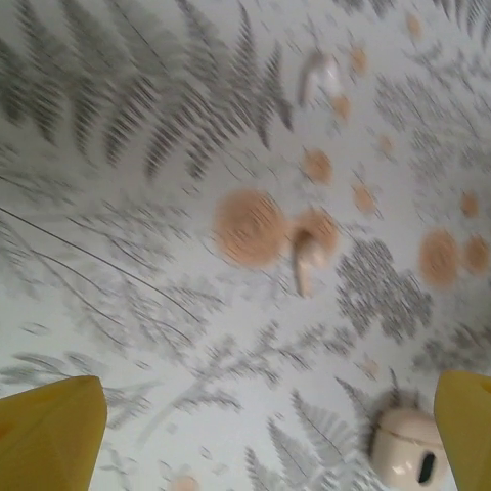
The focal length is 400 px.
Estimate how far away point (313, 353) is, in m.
0.22
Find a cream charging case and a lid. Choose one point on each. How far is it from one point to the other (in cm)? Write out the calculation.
Cream charging case: at (409, 460), depth ≈ 22.5 cm
Lid: at (403, 421), depth ≈ 23.2 cm
Offset across the image ≈ 2.0 cm
Depth offset = 23.2 − 22.5 = 0.7 cm
Distance = √(offset across the image² + depth offset²) = √(2.0² + 0.7²) = 2.1 cm
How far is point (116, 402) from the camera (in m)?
0.17
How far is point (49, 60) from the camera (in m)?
0.17
